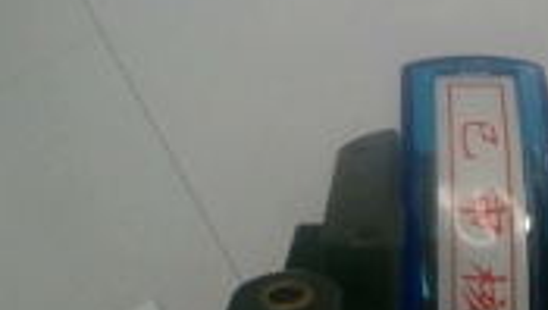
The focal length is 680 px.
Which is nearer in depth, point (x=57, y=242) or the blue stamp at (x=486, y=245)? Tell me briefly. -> The blue stamp at (x=486, y=245), by the look of it.
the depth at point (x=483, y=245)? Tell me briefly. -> Around 3.2in.
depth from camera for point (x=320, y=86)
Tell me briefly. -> Depth: 8.2in.
